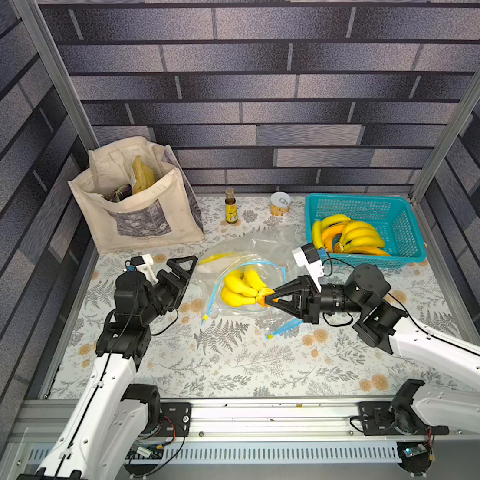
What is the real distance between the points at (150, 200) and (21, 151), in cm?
31.6
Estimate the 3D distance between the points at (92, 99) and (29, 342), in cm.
70.4
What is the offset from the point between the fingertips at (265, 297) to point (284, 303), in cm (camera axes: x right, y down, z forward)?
4.0, 1.4, 1.2
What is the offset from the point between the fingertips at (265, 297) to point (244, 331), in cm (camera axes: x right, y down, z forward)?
-4.6, 15.5, 24.9
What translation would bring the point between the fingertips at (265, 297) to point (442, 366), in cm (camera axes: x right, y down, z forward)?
28.3, 8.2, -12.9
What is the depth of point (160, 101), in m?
0.97
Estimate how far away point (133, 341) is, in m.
0.57
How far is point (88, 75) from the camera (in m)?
0.91
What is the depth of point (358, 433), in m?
0.74
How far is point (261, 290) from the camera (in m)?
0.64
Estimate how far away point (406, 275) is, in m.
1.01
